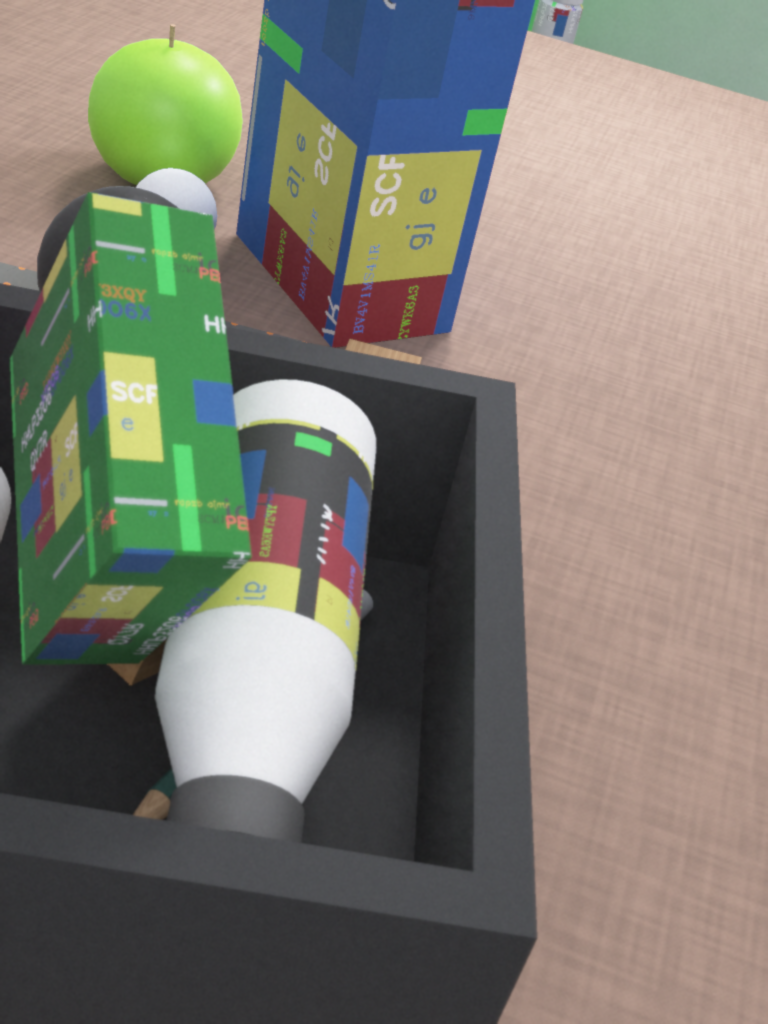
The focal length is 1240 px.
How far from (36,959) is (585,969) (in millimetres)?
145

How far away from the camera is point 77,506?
0.872 ft

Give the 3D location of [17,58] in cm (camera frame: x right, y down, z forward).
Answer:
(-21.3, -26.3, 71.9)

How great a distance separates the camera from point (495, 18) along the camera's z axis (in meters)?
0.47

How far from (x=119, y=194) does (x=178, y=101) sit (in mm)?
132

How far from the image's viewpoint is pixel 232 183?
64.4 centimetres

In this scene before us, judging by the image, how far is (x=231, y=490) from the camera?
259 millimetres

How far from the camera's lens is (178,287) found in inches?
10.74

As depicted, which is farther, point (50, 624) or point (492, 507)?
point (492, 507)

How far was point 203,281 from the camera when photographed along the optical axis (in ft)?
0.91

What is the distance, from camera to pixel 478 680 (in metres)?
0.29

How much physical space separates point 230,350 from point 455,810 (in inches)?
6.51

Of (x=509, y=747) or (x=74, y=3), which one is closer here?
(x=509, y=747)

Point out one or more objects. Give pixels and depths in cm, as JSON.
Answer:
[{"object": "box", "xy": [125, 437], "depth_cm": 25.2}]

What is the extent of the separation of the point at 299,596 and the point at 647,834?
0.14 m

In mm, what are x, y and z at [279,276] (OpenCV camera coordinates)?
(-48, -108, 567)

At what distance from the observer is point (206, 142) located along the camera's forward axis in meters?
0.59
